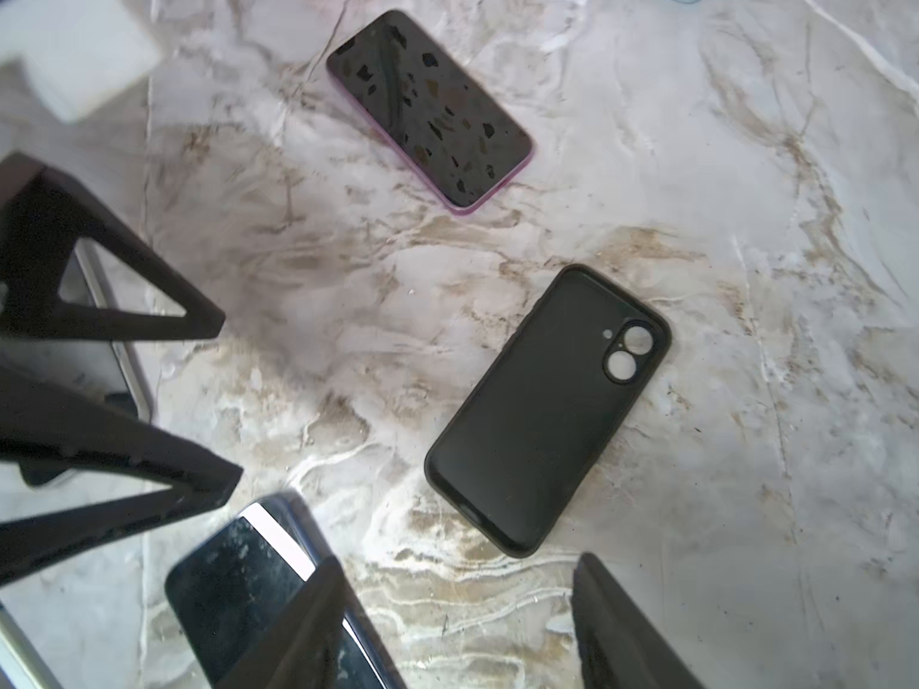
Query: Seen from the camera, does reaching the purple-rimmed phone at column 428, row 111 from its right put the hand between the blue-rimmed phone at column 242, row 574 and the purple-rimmed phone at column 428, row 111?
Result: no
Query: Turned a quarter turn clockwise, would the blue-rimmed phone at column 242, row 574 sit above the purple-rimmed phone at column 428, row 111 in the picture?
Result: yes
